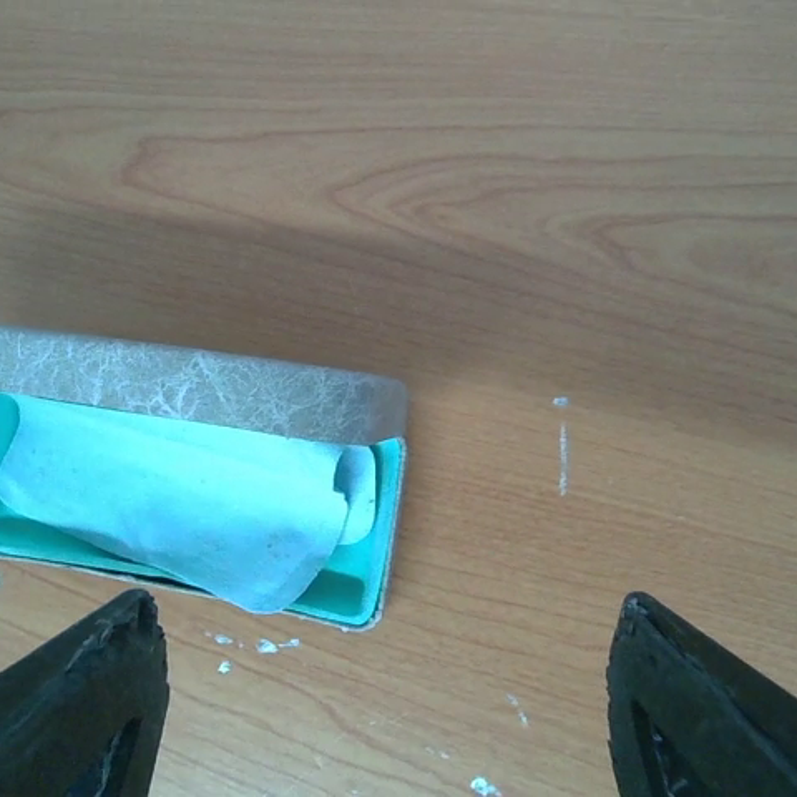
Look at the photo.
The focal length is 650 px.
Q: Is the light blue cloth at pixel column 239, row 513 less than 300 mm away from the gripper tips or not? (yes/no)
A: yes
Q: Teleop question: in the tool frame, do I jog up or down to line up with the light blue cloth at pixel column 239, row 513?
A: down
